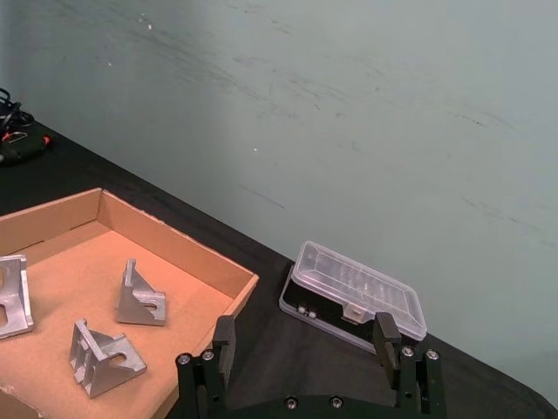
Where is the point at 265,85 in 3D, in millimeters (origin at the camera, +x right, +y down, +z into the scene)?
(-26, -251, 687)

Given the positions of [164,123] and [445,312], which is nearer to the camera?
[445,312]

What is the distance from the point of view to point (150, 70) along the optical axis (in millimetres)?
756

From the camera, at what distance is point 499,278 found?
2.141 ft

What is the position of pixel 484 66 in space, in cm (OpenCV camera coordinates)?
(34.1, -23.7, 56.3)

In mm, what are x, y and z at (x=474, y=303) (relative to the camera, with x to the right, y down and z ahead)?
(393, 186, 682)

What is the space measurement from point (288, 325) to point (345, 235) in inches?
15.41

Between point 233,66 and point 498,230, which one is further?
point 233,66

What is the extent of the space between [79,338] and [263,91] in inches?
22.90

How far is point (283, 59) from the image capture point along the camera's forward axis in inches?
26.06

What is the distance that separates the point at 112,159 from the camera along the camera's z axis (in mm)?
858

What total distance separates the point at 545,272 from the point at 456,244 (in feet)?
0.52

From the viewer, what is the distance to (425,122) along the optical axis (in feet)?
2.02

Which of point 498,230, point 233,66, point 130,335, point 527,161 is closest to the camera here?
point 130,335

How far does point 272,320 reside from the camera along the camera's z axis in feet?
1.18

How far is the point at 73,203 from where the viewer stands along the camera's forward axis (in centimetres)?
34.2

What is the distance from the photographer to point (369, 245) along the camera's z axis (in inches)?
28.25

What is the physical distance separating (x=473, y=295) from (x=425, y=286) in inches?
3.60

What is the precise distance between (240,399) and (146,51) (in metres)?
0.74

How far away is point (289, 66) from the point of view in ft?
2.17

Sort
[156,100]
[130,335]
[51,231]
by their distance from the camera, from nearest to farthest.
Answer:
[130,335] → [51,231] → [156,100]

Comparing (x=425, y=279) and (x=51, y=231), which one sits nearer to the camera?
(x=51, y=231)

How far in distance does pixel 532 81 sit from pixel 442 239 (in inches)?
11.93
